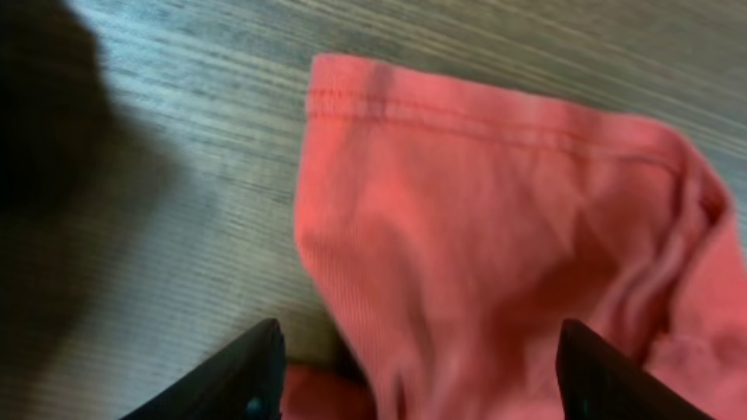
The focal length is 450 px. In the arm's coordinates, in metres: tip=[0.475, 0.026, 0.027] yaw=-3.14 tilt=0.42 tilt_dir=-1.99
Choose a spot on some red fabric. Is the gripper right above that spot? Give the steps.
Red fabric: pixel (512, 210)
Spot straight below the gripper: (399, 290)
Offset right in the picture ≈ 0.034 m
Offset up in the picture ≈ 0.023 m
Picture right, in the arm's axes = (cos(yaw), sin(yaw)) = (cos(-3.14), sin(-3.14)) = (-1.000, -0.002)
Picture up, in the arm's axes = (-sin(yaw), cos(yaw)) = (0.002, -1.000)
Move = offset right · picture right + offset up · picture up = 0.034 · (-1.000, -0.002) + 0.023 · (0.002, -1.000) = (-0.034, -0.023) m
New position = tip + move = (0.475, 0.026) + (-0.034, -0.023) = (0.441, 0.003) m
Distance to move = √((-0.034)² + (-0.023)²) = 0.041 m
Lined up (within 0.02 m)? 0.041 ≥ 0.02, so no
